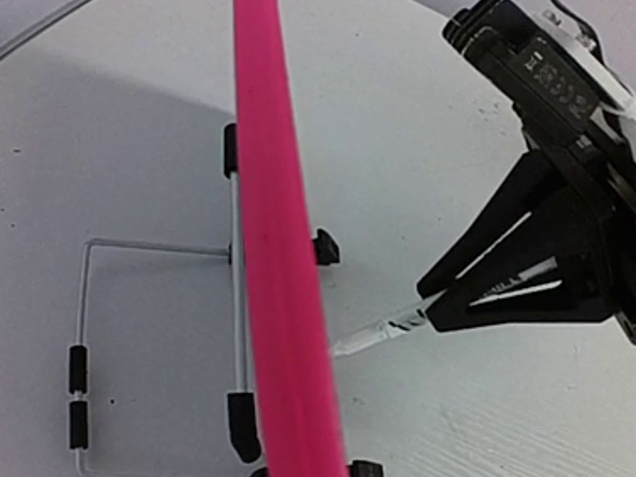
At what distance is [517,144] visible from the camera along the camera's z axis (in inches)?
21.51

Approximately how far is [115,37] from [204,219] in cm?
23.5

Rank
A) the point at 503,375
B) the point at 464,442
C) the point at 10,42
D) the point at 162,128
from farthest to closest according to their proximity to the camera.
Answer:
the point at 10,42, the point at 162,128, the point at 503,375, the point at 464,442

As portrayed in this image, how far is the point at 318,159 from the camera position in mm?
465

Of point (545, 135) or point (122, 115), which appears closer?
point (545, 135)

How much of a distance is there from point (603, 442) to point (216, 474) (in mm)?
276

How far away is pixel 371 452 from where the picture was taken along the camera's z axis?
1.085ft

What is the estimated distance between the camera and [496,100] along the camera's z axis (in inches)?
22.88

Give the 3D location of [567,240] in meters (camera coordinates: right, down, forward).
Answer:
(0.092, 0.000, 0.198)

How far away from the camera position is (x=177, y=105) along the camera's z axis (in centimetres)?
46.7

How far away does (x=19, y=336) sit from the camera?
32.1cm

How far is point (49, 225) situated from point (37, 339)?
87 millimetres

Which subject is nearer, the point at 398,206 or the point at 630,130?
the point at 630,130

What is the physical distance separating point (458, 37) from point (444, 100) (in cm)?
40.2

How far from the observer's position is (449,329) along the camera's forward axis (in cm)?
23.3

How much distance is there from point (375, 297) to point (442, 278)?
6.58 inches

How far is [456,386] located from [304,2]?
0.449 m

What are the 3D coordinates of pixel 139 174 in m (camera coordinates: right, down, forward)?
(-0.134, -0.049, 0.415)

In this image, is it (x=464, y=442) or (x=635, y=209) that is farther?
(x=464, y=442)

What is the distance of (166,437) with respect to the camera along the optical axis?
0.308 m

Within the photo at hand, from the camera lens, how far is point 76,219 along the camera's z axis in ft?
1.246

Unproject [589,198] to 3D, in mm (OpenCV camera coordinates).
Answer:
(100, -16, 195)

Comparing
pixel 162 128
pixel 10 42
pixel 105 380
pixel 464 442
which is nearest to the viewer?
pixel 105 380
